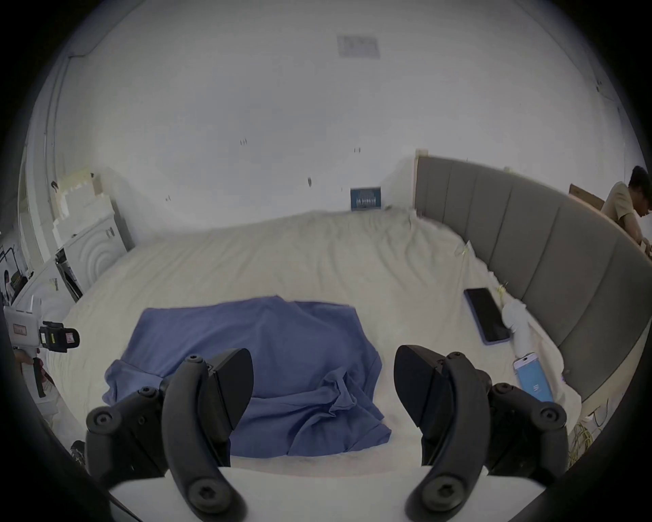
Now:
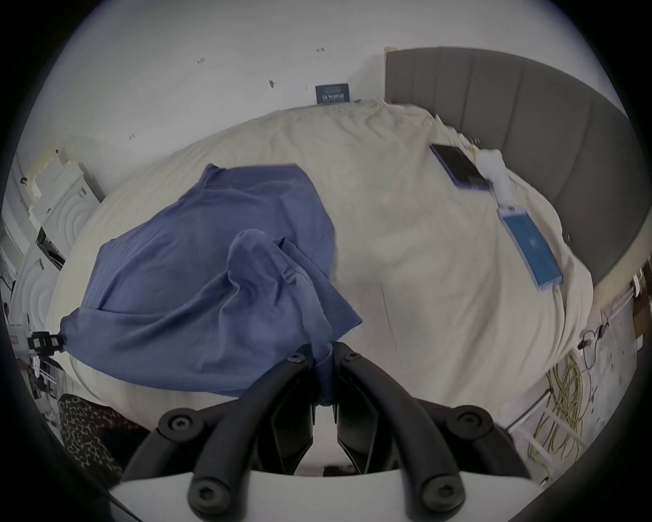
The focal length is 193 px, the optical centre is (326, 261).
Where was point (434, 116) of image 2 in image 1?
[466, 243]
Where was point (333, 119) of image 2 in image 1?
[373, 244]
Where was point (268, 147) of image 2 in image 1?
[316, 280]
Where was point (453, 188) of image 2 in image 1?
[481, 347]
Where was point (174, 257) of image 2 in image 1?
hidden
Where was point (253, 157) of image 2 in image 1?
[303, 293]
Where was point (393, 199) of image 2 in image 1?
hidden
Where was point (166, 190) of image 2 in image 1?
[209, 299]
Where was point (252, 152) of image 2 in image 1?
[301, 283]
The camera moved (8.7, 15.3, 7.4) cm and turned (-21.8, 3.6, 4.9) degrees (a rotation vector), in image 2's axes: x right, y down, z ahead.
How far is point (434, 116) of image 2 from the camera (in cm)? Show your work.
Match in image 1: (466, 243)
Lens distortion: too large to triangulate
Estimated depth ≈ 43.9 cm
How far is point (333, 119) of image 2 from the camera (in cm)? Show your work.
Match in image 1: (373, 244)
Lens distortion: too large to triangulate
Estimated depth ≈ 52.1 cm
